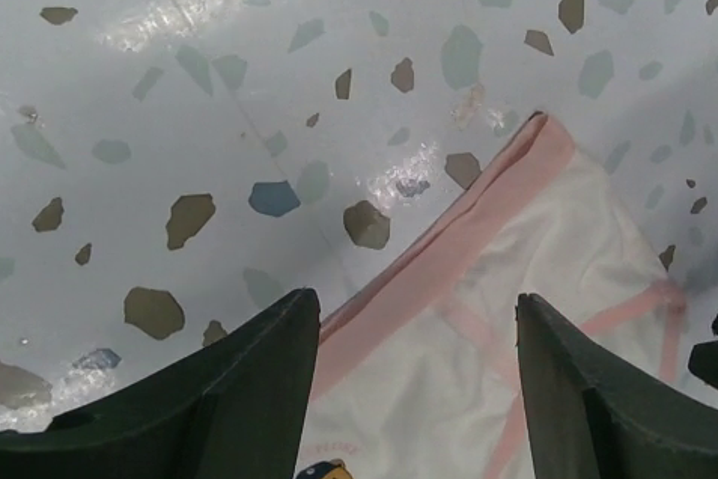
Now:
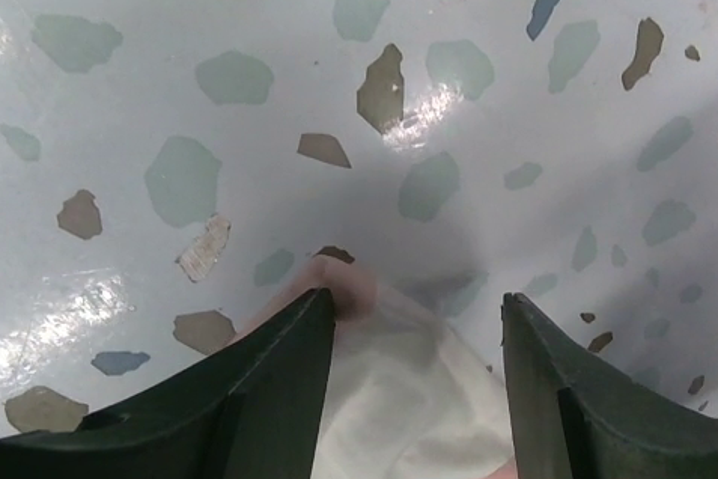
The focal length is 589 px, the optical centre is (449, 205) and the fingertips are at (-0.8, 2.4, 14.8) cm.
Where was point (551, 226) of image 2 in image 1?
[667, 109]
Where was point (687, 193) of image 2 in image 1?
out of view
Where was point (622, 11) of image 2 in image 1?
out of view
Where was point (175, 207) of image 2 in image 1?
[455, 74]
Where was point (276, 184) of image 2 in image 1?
[511, 63]
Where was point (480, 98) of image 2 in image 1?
[626, 14]
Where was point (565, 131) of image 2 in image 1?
[674, 41]
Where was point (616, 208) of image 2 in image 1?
[705, 99]
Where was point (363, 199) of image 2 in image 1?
[559, 79]
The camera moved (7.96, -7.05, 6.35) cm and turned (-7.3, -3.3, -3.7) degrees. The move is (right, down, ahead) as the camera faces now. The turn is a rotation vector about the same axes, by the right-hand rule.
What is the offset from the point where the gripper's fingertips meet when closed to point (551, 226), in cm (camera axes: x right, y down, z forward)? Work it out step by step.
In image 1: (667, 109)
Lens distortion: small
With the camera's turn undone = (667, 109) rotated by (7.3, 3.3, 3.7) degrees = (722, 43)
Shift in y = 43 − 226 = -183 px
Pixels from centre = 43 − 205 = -162 px
Depth = (focal length × move down − pixels from centre × move ahead) / shift = (589 × (-7.05) − (-162) × 6.35) / (-183) = (-4152.45 − (-1028.7)) / (-183) = -3123.75 / (-183) = 17.1 cm
Right of the camera = (x − centre x) × depth / focal length = (551 − 449) × 17.1 / 589 = 3.0 cm
Down from the camera = (y − centre y) × depth / focal length = (226 − 205) × 17.1 / 589 = 0.6 cm
Offset = (right, down, depth) − fingertips = (3.0, 0.6, 17.1) − (-0.8, 2.4, 14.8) = (3.8, -1.8, 2.3) cm
Between the fingers? no
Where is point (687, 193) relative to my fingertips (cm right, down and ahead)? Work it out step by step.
In image 1: out of view, so can't triangulate
Estimated depth ≈ 18.4 cm
Right of the camera = (x − centre x) × depth / focal length = (687 − 449) × 18.4 / 589 = 7.4 cm
Down from the camera = (y − centre y) × depth / focal length = (193 − 205) × 18.4 / 589 = -0.4 cm
Offset = (right, down, depth) − fingertips = (7.4, -0.4, 18.4) − (-0.8, 2.4, 14.8) = (8.2, -2.8, 3.6) cm
Between the fingers? no
